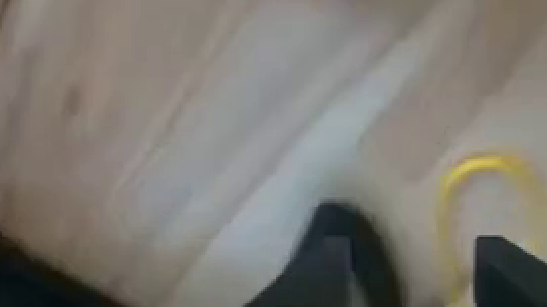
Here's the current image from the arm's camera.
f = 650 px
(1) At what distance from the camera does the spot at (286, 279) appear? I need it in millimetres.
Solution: The estimated depth of the spot at (286, 279) from the camera is 87 millimetres.
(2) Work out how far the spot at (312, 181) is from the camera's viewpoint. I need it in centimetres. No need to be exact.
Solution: From the lens, the spot at (312, 181) is about 15 centimetres away.
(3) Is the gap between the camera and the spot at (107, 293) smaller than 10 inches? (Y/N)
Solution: Y
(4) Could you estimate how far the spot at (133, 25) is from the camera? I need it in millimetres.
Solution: The camera sees the spot at (133, 25) at a depth of 142 millimetres.
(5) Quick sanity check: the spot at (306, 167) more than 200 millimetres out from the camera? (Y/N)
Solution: N
